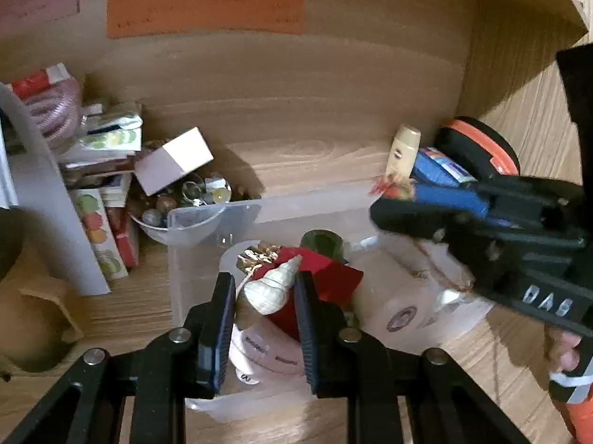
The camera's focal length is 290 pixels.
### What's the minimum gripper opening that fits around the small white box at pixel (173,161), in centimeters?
around 3 centimeters

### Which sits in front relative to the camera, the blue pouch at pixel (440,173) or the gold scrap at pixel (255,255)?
the gold scrap

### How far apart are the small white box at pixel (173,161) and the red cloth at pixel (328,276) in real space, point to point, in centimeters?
around 17 centimeters

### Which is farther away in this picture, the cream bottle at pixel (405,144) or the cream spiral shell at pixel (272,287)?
the cream bottle

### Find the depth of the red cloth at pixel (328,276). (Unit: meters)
around 0.21 meters

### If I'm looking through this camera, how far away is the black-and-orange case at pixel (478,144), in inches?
around 13 inches

